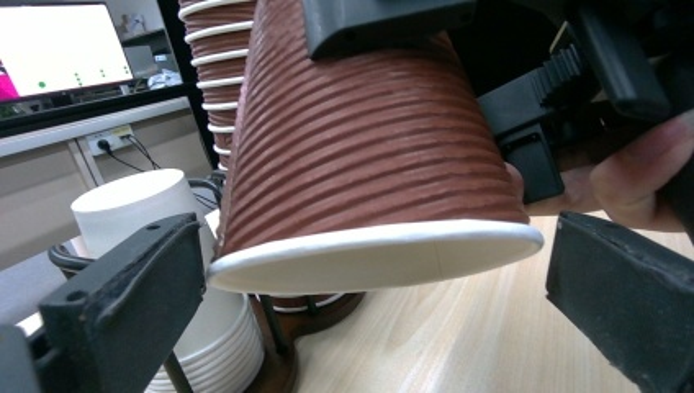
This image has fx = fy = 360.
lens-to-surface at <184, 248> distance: 3.7 in
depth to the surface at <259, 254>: 2.7 in
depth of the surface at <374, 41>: 2.8 in
